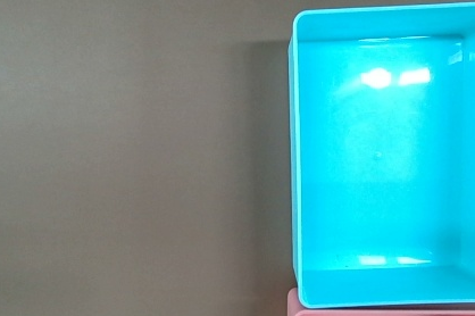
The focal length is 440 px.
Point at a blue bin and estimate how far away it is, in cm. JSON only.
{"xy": [407, 93], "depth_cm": 55.6}
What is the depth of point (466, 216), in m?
0.555
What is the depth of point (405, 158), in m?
0.565
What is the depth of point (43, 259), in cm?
59.3
